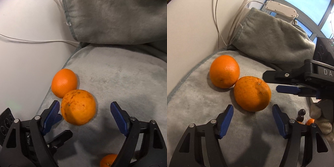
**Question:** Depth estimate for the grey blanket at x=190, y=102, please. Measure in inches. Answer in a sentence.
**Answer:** The camera is 4.1 inches from the grey blanket at x=190, y=102.

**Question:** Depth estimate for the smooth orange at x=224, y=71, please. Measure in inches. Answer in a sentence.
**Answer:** The camera is 5.1 inches from the smooth orange at x=224, y=71.

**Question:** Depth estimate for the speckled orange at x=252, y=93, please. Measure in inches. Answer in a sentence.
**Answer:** The camera is 4.8 inches from the speckled orange at x=252, y=93.

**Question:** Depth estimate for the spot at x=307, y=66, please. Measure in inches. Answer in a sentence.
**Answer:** The camera is 2.6 inches from the spot at x=307, y=66.

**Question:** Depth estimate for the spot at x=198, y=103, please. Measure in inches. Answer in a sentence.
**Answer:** The camera is 4.4 inches from the spot at x=198, y=103.

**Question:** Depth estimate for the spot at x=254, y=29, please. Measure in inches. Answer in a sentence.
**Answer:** The camera is 8.9 inches from the spot at x=254, y=29.

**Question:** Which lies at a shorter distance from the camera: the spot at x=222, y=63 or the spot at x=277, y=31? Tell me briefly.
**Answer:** Going with the spot at x=222, y=63.

